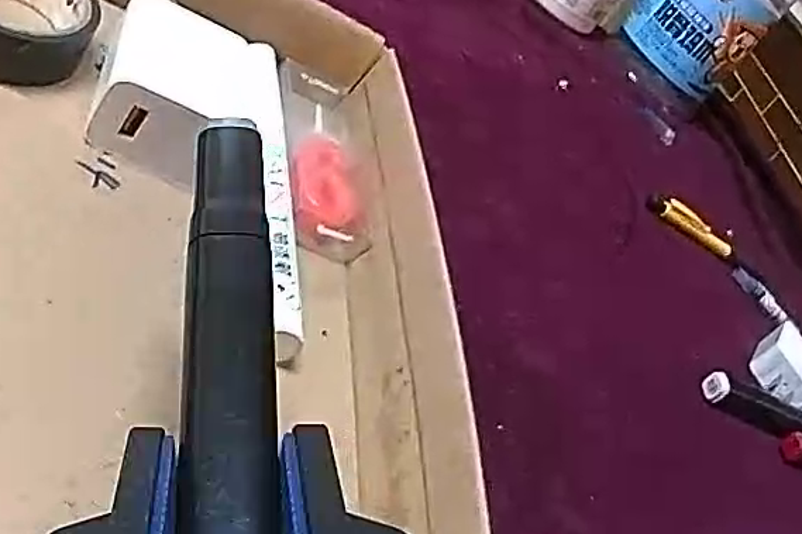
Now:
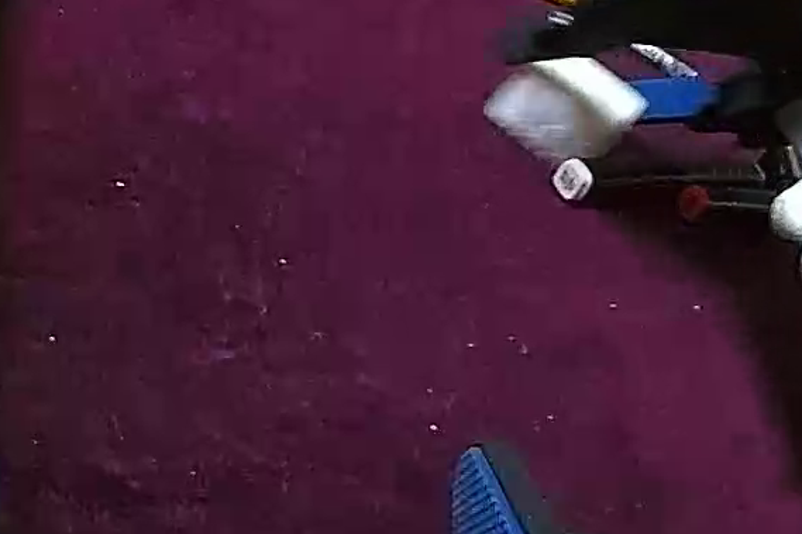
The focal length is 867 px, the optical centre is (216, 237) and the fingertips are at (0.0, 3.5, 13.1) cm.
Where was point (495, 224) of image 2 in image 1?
[693, 471]
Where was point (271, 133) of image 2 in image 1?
[569, 381]
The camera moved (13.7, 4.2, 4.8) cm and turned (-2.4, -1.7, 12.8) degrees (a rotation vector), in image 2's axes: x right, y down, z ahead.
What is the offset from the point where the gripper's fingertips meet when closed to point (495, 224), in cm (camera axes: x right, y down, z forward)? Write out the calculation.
Match in image 1: (693, 471)
Lens distortion: too large to triangulate
Depth ≈ 26.5 cm
Right of the camera ≈ 8.9 cm
Down from the camera ≈ -0.4 cm
From the fingertips = (right, down, depth) - fingertips = (8.9, -0.4, 26.5) - (0.0, 3.5, 13.1) = (8.9, -3.9, 13.4) cm
Would the fingertips close on that exact spot? no
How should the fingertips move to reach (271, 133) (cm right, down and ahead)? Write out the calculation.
Match in image 1: (569, 381)
Lens distortion: too large to triangulate
Depth ≈ 26.1 cm
Right of the camera = (x - centre x) · depth / focal length = (271 - 216) · 26.1 / 867 = 1.7 cm
Down from the camera = (y - centre y) · depth / focal length = (133 - 237) · 26.1 / 867 = -3.1 cm
From the fingertips = (right, down, depth) - fingertips = (1.7, -3.1, 26.1) - (0.0, 3.5, 13.1) = (1.7, -6.6, 13.0) cm
Would the fingertips close on that exact spot? no
